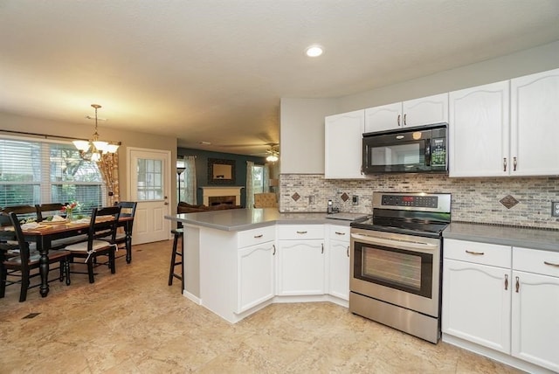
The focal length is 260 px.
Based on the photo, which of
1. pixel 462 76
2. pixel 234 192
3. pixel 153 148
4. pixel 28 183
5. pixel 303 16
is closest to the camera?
pixel 303 16

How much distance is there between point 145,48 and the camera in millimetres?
2090

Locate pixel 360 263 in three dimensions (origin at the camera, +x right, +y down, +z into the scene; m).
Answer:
(0.75, 0.71, 2.39)

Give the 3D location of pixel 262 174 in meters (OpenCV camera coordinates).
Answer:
(-0.66, -0.49, 10.04)

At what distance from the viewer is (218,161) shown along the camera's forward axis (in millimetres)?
8445

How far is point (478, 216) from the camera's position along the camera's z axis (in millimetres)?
2342

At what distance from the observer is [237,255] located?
2.26 meters

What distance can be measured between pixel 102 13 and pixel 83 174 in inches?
161

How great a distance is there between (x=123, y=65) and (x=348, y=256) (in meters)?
2.78

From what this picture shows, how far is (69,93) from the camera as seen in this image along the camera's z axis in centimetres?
305

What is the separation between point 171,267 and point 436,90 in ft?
11.6

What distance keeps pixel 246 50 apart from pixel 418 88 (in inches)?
71.7

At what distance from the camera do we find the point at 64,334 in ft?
7.09

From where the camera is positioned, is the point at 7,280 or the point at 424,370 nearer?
the point at 424,370

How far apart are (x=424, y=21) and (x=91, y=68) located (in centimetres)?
284

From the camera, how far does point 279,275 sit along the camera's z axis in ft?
8.70

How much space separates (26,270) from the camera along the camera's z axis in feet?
9.20

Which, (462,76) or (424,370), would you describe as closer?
(424,370)

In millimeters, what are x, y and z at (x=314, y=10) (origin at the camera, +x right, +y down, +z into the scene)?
(225, -1124, 1639)

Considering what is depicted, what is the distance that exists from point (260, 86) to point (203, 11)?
1284 millimetres

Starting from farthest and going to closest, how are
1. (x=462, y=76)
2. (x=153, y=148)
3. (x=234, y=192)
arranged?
(x=234, y=192)
(x=153, y=148)
(x=462, y=76)

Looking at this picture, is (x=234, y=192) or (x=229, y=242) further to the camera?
(x=234, y=192)

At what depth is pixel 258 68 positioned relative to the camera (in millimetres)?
2469
